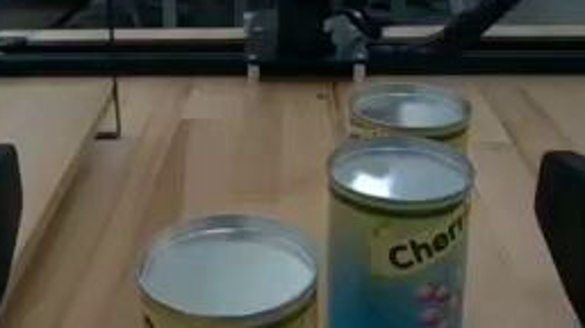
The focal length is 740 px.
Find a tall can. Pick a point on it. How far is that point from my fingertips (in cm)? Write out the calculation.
Where the fingertips would meet: at (298, 191), depth: about 11.0 cm
Tall can: at (394, 110), depth: about 38.0 cm
Forward = object depth - fingertip depth = 38.0 - 11.0 = 27.0 cm
Right of the fingertips: about 7.5 cm
Down from the fingertips: about 0.6 cm
Total distance = sqrt(forward^2 + right^2 + down^2) = sqrt(27.0^2 + 7.5^2 + 0.6^2) = 28.0 cm
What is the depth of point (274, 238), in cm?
29.7
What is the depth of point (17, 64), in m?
0.83
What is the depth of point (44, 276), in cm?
44.7
